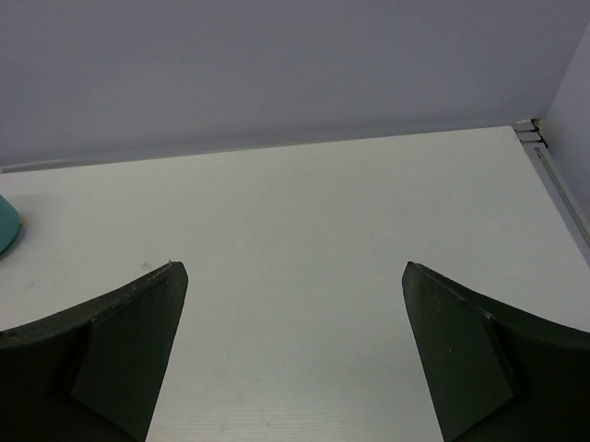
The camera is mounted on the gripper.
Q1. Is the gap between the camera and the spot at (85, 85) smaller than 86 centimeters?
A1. yes

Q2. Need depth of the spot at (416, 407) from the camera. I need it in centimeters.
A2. 38.4 centimeters

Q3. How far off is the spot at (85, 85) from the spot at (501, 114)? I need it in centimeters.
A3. 75.0 centimeters

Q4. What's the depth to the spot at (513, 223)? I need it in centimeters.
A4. 50.7 centimeters

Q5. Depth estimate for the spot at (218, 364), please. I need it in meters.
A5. 0.447 meters

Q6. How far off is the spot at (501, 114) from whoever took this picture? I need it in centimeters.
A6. 64.8 centimeters

